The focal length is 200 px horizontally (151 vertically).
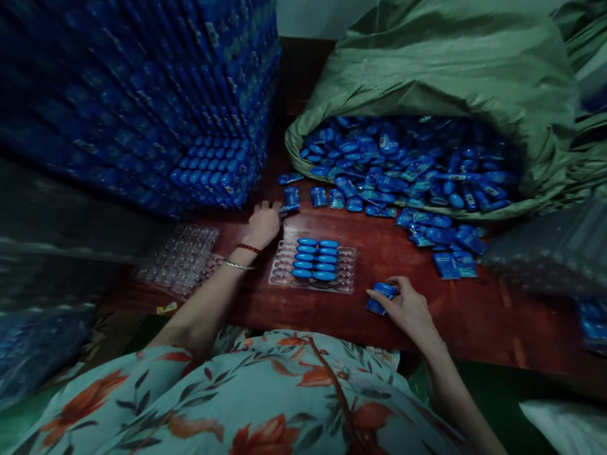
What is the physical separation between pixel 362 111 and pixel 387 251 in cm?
37.7

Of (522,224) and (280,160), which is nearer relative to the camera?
(522,224)

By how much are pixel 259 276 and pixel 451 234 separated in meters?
0.42

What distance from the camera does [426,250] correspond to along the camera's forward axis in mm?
437

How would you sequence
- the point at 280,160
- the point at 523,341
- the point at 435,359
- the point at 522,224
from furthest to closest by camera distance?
the point at 280,160
the point at 522,224
the point at 523,341
the point at 435,359

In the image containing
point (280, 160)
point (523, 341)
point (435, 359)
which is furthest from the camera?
point (280, 160)

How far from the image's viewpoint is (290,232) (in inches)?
18.46

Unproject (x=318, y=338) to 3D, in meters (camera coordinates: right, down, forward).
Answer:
(0.023, 0.236, 0.322)

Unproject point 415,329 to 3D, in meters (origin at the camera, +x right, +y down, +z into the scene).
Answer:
(0.161, 0.195, 0.292)

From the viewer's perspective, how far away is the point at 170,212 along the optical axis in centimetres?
41.6

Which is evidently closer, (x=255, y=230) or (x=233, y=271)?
(x=233, y=271)

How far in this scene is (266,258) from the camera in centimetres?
43.4

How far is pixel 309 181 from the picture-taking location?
1.721 ft

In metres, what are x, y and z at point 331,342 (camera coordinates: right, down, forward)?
(0.041, 0.233, 0.306)

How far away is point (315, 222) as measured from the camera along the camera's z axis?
479mm

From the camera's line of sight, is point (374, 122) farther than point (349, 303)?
Yes

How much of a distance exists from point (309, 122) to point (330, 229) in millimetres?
304

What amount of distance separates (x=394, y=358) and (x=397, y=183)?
0.46 meters

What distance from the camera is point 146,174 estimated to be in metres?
0.33

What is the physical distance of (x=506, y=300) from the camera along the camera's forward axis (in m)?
0.40

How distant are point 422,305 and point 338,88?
1.995 feet

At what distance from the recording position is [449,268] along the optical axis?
40.9cm

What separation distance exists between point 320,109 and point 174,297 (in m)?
0.57
